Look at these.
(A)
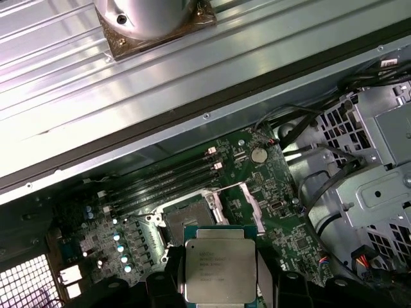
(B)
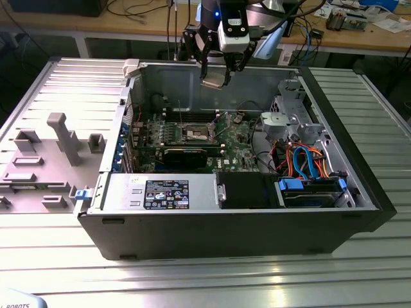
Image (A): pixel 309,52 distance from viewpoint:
36.1 cm.
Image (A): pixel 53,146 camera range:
36.3 cm.
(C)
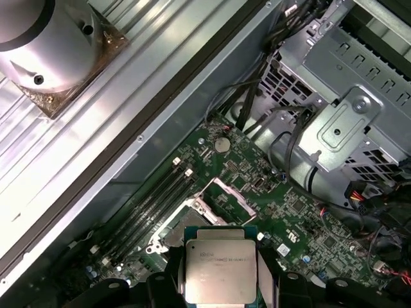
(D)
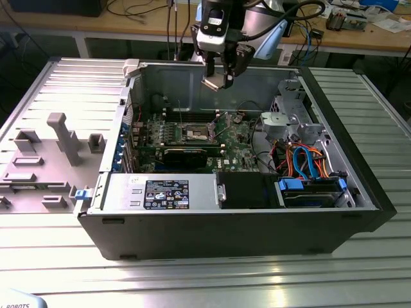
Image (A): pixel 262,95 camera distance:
18.3 cm.
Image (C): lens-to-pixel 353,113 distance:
24.5 cm.
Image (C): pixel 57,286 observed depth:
31.1 cm.
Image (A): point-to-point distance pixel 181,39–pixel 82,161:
26.4 cm.
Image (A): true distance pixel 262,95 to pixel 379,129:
14.6 cm.
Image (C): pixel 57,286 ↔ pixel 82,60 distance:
29.0 cm.
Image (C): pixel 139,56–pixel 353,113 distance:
28.8 cm.
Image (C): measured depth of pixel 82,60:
33.4 cm.
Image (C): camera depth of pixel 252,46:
26.3 cm.
